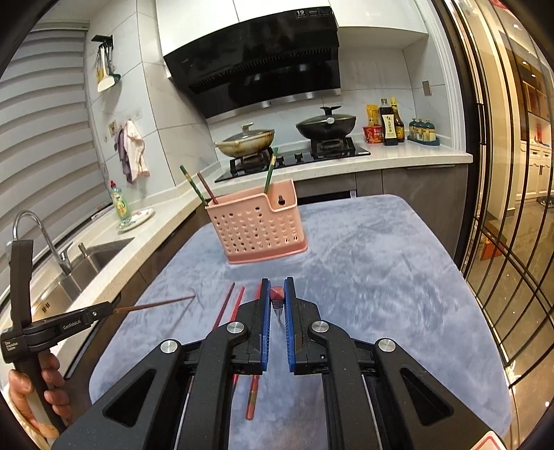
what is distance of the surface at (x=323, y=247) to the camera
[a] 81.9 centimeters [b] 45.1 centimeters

b

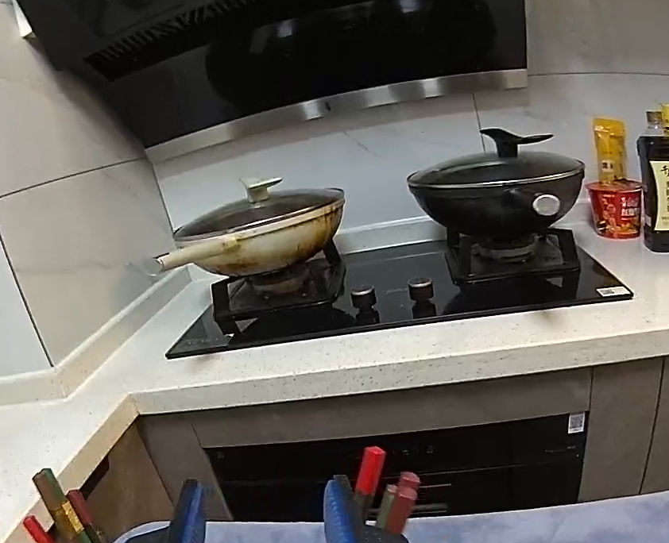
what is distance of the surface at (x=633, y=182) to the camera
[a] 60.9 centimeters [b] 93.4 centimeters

b

